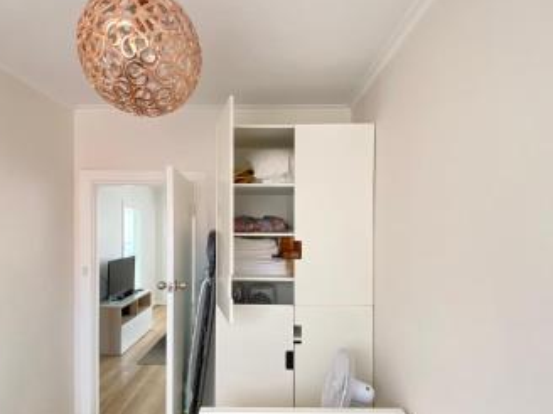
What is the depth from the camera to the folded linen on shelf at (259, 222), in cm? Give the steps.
Edges: (234, 224), (289, 224)
Real span across the line of sight ≈ 32.9 cm
Apparent span = 289 − 234 = 55 px
Focal length ≈ 370 px
Depth = focal length × real span / apparent span = 370 × 32.9 / 55 = 221.3 cm
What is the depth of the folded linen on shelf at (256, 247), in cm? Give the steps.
Edges: (234, 247), (278, 248)
Real span across the line of sight ≈ 25.8 cm
Apparent span = √((278 − 234)² + (248 − 247)²) = 44 px
Depth = focal length × real span / apparent span = 370 × 25.8 / 44 = 217.0 cm
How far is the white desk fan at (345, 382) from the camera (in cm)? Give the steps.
Edges: (345, 349), (345, 407)
Real span across the line of sight ≈ 27.2 cm
Apparent span = 407 − 349 = 58 px
Depth = focal length × real span / apparent span = 370 × 27.2 / 58 = 173.5 cm
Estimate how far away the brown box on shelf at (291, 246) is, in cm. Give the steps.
Edges: (278, 248), (301, 248)
Real span across the line of sight ≈ 12.8 cm
Apparent span = 301 − 278 = 23 px
Depth = focal length × real span / apparent span = 370 × 12.8 / 23 = 205.9 cm
